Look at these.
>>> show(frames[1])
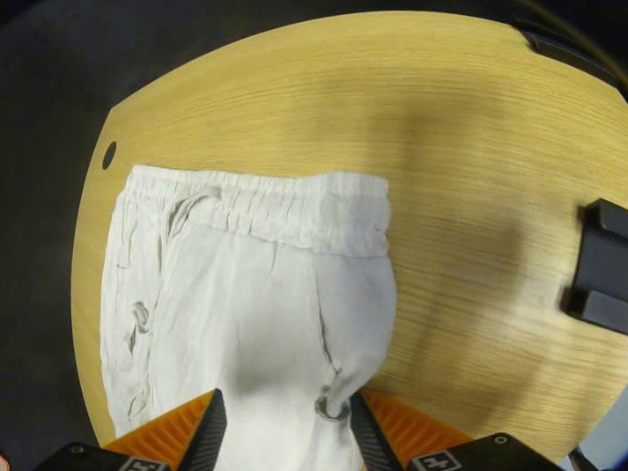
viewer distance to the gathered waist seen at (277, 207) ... 17 cm
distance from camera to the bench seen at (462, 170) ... 13 cm
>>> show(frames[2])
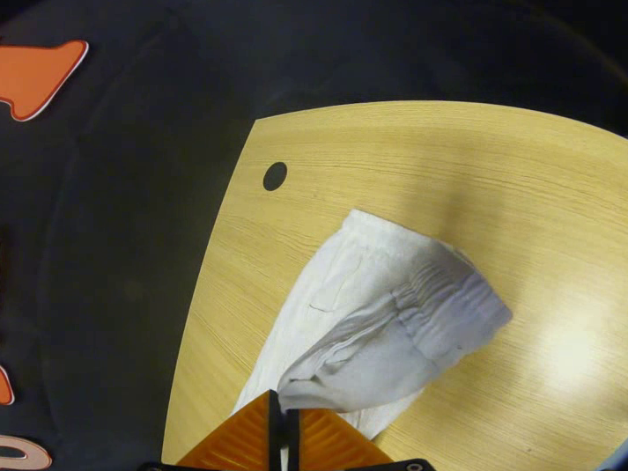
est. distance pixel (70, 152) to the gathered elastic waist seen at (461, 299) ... 54 cm
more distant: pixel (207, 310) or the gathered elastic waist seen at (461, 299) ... pixel (207, 310)
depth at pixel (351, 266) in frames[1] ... 14 cm
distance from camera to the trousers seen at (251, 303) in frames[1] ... 16 cm
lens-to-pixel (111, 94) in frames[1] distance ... 44 cm
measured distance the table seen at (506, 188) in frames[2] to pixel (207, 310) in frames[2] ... 52 cm
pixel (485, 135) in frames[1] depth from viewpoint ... 12 cm
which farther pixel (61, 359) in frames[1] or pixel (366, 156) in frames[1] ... pixel (61, 359) in frames[1]
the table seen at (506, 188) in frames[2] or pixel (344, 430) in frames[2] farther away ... the table seen at (506, 188) in frames[2]
